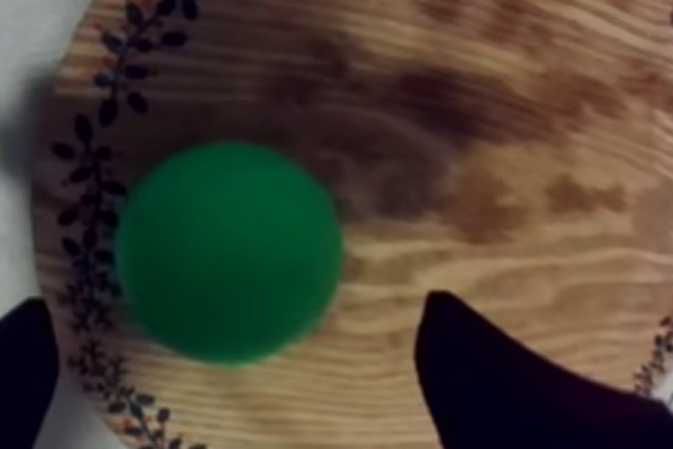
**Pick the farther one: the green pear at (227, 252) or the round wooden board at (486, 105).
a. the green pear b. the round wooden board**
b. the round wooden board

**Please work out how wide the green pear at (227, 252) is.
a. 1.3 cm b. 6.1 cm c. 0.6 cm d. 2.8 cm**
b. 6.1 cm

